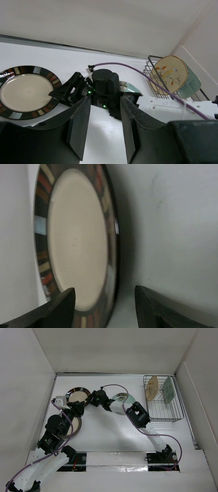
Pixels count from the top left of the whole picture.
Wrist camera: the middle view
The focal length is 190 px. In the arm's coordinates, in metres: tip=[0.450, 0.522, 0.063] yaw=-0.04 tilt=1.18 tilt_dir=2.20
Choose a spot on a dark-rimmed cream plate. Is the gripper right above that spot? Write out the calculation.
Dark-rimmed cream plate: pixel (76, 242)
Going straight down, the gripper lands at: (107, 291)
Offset right in the image ≈ -0.069 m
Offset up in the image ≈ 0.043 m
Image right, in the arm's axes = (cos(yaw), sin(yaw)) = (cos(-0.04), sin(-0.04)) = (0.999, -0.040)
Image up, in the arm's axes = (-sin(yaw), cos(yaw)) = (0.040, 0.999)
Move = offset right * image right + offset up * image up = -0.069 * (0.999, -0.040) + 0.043 * (0.040, 0.999) = (-0.067, 0.046) m
Goal = tip + move = (0.450, 0.522) + (-0.067, 0.046) = (0.383, 0.568) m
Distance to move = sqrt((-0.067)^2 + 0.046^2) = 0.081 m
Lined up (within 0.02 m)? 0.081 >= 0.02, so no
